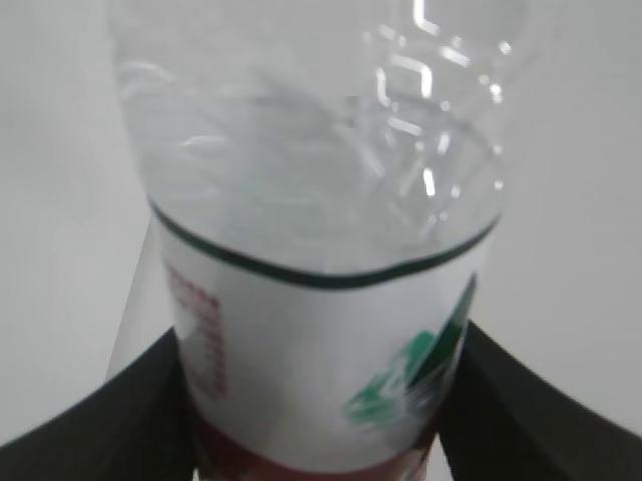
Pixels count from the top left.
In this photo, of pixel [35, 44] and pixel [106, 418], the one closer to the camera is pixel [106, 418].
Depth-wise, of pixel [110, 83] and pixel [12, 169], the nearer is pixel [12, 169].
distance from pixel [35, 44] to pixel [12, 169] is roughly 97 mm
The depth of pixel [561, 137] is 407 mm.
Relative to the camera, pixel [23, 344] sits at a depth of 364 mm.
The estimated depth of pixel [589, 82] from the camera is 404 mm.
